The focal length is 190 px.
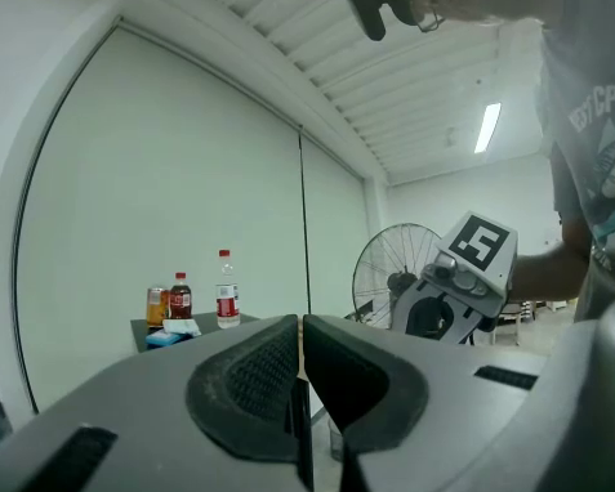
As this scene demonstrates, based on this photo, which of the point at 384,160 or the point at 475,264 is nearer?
the point at 475,264

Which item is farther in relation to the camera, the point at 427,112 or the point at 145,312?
the point at 427,112

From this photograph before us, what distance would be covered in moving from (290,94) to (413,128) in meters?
1.68

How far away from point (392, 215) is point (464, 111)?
6.250 feet

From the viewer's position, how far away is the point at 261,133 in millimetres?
1274

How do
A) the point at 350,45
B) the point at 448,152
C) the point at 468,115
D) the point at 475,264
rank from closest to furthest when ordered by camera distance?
the point at 475,264, the point at 350,45, the point at 468,115, the point at 448,152

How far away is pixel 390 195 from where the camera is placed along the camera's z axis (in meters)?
3.22

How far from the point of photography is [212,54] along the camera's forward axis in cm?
82.6

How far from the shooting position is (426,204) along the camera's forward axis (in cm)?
288.4

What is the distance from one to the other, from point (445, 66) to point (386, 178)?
2118mm

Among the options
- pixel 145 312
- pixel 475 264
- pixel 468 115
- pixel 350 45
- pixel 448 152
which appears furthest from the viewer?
pixel 448 152

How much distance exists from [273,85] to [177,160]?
970 mm

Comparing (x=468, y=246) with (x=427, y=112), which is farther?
(x=427, y=112)

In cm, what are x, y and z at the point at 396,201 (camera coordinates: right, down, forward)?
(155.2, -74.5, 315.3)

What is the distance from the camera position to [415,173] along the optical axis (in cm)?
296.6

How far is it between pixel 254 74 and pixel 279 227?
3.775 feet

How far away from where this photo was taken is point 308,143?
177.4 centimetres

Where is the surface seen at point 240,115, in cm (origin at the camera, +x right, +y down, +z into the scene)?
(-47.0, -90.3, 112.5)

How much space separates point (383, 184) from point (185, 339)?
3394 mm

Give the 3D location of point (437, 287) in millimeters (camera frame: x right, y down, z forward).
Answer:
(158, 55, 214)

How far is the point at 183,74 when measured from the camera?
30.77 inches

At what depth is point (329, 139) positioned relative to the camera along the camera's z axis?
1.91 metres

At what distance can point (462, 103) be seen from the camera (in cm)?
149.7
